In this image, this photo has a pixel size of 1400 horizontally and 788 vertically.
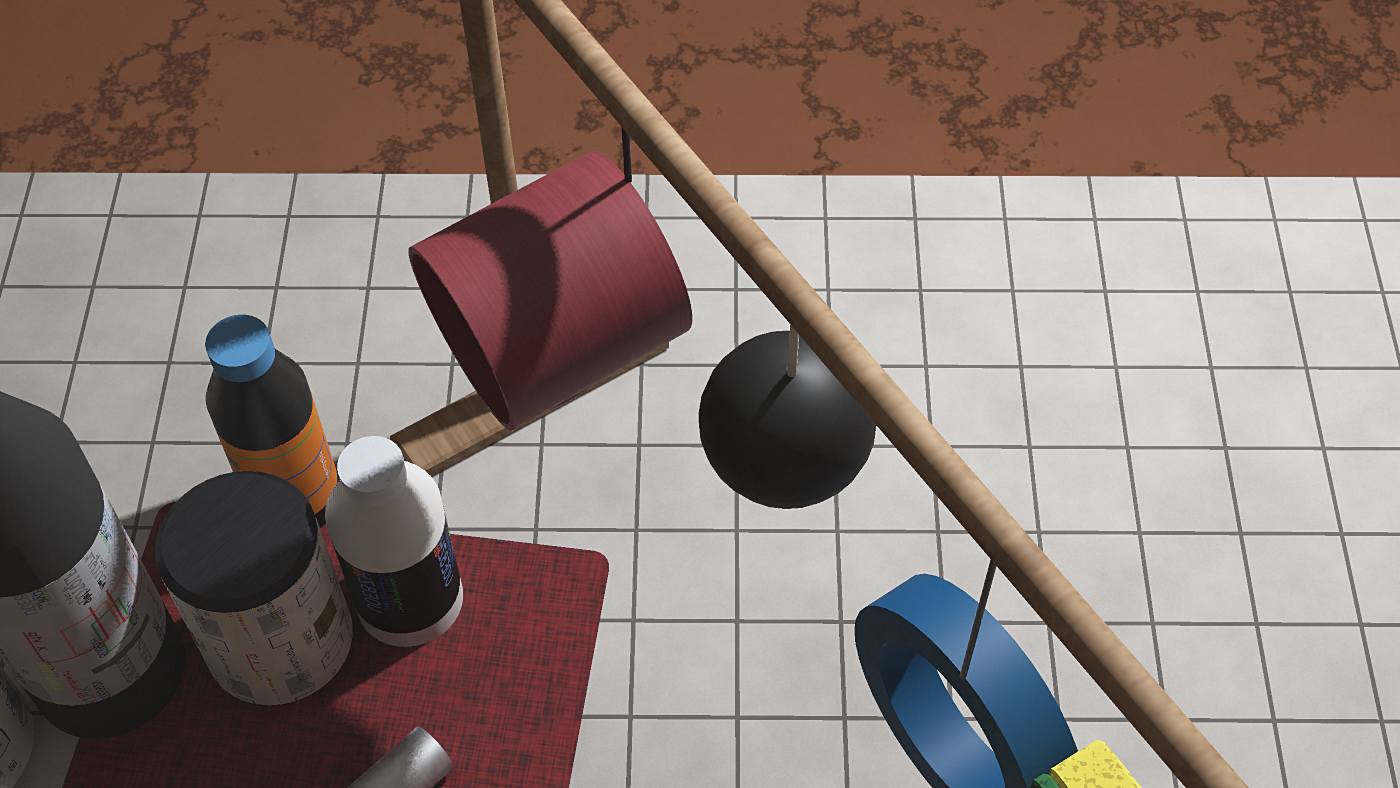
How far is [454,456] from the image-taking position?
98.4 cm

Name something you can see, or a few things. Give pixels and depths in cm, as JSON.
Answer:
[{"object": "ball", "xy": [782, 425], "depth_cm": 65.4}]

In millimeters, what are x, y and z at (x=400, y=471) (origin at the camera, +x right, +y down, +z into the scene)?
(-136, 35, 833)

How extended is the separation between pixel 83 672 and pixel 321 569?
0.118 m

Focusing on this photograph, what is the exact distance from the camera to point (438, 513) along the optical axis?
0.866 m

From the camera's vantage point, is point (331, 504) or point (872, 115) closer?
point (331, 504)

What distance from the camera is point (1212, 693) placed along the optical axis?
91.5 cm

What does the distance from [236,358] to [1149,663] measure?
47.3 cm

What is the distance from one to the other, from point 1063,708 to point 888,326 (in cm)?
24.5

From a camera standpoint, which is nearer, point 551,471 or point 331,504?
point 331,504

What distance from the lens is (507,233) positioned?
0.701 meters

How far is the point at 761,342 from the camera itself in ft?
2.208

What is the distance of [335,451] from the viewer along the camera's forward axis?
39.23 inches

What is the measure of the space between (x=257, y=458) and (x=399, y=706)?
5.57 inches

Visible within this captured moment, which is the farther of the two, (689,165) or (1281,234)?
(1281,234)

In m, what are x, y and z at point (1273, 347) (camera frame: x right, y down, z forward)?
(0.323, -0.026, 1.032)

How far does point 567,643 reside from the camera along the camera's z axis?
0.930m

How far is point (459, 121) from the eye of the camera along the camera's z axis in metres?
2.116
